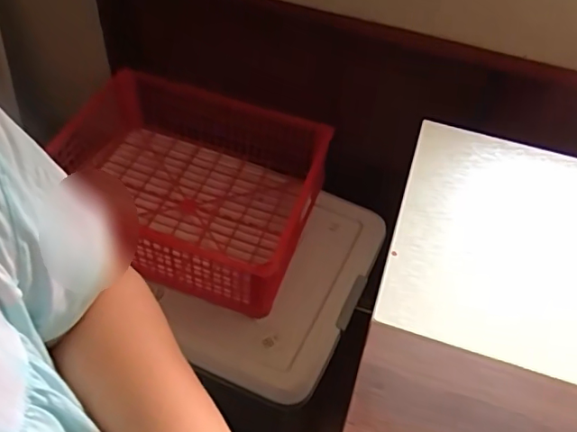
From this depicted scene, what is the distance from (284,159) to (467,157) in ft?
1.792

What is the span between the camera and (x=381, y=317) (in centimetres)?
45.1

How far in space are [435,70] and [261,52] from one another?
0.299 metres

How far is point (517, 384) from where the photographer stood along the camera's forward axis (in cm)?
42.2

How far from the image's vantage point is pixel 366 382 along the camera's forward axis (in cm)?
41.3

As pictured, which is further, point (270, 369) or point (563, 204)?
point (270, 369)

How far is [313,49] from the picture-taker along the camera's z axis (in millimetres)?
896

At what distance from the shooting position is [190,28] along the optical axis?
94.2cm

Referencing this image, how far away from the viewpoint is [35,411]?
257 millimetres

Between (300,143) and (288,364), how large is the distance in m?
0.417

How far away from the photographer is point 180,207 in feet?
3.433

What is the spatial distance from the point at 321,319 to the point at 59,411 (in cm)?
66.4

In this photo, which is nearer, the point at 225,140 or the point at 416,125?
the point at 416,125

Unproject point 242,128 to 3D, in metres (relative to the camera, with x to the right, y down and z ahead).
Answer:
(-0.086, -0.166, 1.024)

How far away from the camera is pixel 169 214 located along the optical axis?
3.391 feet

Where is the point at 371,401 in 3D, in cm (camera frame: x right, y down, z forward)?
(6.2, 13.8, 40.2)

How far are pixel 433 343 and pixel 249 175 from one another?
702 millimetres

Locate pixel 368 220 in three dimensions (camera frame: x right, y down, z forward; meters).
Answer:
(0.153, 0.008, 1.040)

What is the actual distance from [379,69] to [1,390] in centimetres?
74.9

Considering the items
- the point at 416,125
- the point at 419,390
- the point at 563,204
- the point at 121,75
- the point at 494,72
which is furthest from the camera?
the point at 121,75

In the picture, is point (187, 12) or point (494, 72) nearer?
point (494, 72)

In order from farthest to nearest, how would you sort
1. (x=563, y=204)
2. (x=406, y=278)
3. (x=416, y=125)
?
(x=416, y=125) → (x=563, y=204) → (x=406, y=278)

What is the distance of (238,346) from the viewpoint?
0.890 m
